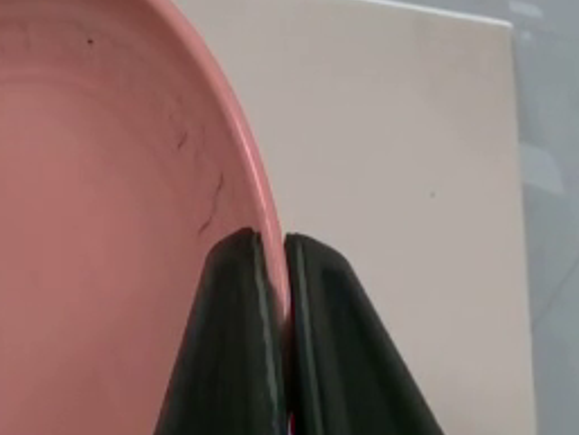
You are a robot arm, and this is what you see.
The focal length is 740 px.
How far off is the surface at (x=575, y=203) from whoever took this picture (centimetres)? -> 76.6 centimetres
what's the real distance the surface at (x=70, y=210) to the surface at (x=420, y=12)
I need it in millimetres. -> 497 millimetres
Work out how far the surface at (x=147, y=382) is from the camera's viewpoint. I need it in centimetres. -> 15.1 centimetres
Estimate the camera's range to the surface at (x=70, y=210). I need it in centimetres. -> 16.9 centimetres
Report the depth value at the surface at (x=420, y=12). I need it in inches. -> 24.1 inches
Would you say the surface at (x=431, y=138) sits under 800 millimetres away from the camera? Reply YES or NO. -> YES
